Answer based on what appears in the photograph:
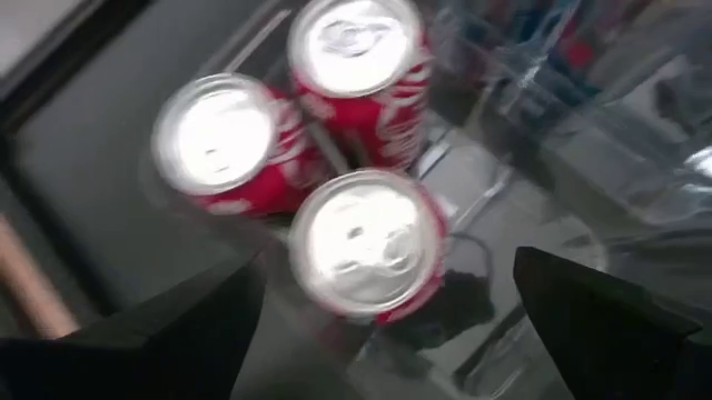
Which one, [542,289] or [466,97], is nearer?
[542,289]

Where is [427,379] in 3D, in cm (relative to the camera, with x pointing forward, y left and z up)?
(24.0, -4.6, -11.8)

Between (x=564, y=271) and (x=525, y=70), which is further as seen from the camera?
(x=525, y=70)

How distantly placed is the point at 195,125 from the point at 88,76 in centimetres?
25.5

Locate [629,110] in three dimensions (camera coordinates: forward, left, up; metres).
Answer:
(0.250, -0.190, 0.066)

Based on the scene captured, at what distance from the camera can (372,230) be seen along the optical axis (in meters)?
0.137

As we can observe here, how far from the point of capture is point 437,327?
0.245 m

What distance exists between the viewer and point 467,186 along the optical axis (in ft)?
0.842

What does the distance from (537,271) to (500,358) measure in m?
0.170

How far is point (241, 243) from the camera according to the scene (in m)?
0.275

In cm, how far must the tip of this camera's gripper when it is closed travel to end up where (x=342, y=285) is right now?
3.2

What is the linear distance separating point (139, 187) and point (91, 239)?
5.8 centimetres

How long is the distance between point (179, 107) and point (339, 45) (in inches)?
2.98

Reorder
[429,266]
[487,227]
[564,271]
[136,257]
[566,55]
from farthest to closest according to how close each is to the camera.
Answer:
1. [136,257]
2. [487,227]
3. [566,55]
4. [429,266]
5. [564,271]

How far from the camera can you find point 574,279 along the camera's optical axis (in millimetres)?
83

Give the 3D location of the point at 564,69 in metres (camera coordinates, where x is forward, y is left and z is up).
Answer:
(0.193, -0.111, 0.073)

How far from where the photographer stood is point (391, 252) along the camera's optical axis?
13.4cm

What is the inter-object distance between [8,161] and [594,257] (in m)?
0.484

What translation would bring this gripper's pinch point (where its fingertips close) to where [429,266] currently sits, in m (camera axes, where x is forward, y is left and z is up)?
(0.023, -0.016, -0.004)

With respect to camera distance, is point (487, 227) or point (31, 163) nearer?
point (487, 227)

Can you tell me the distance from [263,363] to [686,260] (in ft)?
0.961

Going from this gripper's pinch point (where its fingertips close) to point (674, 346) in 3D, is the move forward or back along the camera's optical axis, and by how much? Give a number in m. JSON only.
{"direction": "back", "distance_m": 0.050}

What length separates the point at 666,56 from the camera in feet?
0.507

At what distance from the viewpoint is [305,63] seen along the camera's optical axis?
0.153 metres

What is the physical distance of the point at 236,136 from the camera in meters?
0.152

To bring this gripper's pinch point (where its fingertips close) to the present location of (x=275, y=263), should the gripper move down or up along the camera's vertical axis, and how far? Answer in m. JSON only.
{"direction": "down", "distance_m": 0.026}

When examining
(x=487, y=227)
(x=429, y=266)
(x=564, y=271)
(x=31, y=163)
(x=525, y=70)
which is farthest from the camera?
(x=31, y=163)
